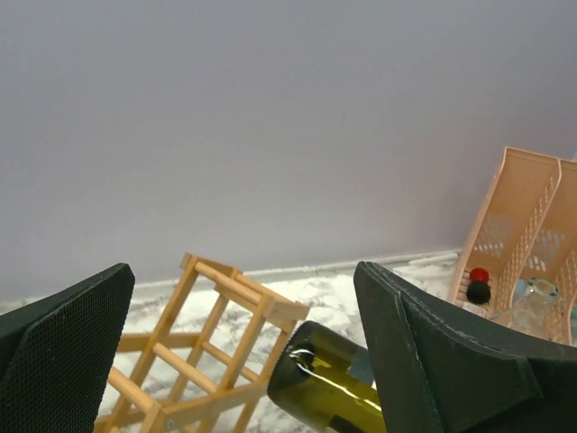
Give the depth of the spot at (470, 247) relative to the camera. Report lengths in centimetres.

72.2 centimetres

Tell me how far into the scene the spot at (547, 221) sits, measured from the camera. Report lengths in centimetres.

72.8 centimetres

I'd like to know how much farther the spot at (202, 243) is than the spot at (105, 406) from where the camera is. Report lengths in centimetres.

19.7 centimetres

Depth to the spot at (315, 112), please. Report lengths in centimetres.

64.4 centimetres

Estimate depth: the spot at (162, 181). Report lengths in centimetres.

63.9 centimetres

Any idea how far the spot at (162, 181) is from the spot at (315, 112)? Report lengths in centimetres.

27.8 centimetres

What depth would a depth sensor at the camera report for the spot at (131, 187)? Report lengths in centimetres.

62.9 centimetres

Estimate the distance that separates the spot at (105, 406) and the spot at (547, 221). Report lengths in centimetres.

79.5 centimetres

